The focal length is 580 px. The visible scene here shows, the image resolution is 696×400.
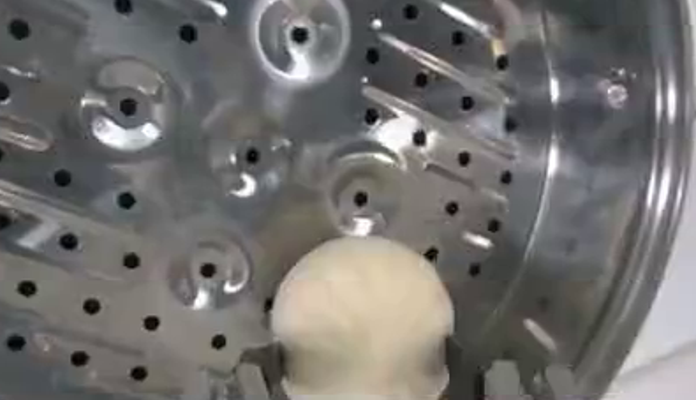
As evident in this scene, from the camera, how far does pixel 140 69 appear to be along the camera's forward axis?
0.218m

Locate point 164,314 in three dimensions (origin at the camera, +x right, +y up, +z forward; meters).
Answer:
(-0.077, -0.048, 0.240)

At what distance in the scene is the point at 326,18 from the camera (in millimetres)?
233

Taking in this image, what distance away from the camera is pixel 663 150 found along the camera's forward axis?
0.205m

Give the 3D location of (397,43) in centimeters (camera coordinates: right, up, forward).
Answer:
(2.1, 6.5, 24.3)

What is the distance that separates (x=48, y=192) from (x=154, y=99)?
2.12 inches

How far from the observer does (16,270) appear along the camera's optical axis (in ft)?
0.722

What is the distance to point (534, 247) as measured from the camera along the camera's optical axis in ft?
0.857

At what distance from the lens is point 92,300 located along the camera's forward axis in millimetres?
235

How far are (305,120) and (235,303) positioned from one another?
84 mm

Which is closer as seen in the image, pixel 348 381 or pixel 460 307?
pixel 348 381

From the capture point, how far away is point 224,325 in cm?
24.7

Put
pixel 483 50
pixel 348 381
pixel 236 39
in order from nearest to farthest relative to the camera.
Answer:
pixel 348 381, pixel 236 39, pixel 483 50

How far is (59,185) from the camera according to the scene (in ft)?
0.717

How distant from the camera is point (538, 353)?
236mm

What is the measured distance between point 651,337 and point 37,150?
1.648 feet

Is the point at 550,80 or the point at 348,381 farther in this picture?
the point at 550,80

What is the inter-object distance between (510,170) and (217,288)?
0.141 meters

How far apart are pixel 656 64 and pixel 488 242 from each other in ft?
0.335

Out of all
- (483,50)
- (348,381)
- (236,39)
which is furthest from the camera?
(483,50)

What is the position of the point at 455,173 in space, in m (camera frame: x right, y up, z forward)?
(0.048, 0.012, 0.260)

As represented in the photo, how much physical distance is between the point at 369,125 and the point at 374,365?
10.2cm

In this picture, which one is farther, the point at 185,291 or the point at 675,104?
the point at 185,291
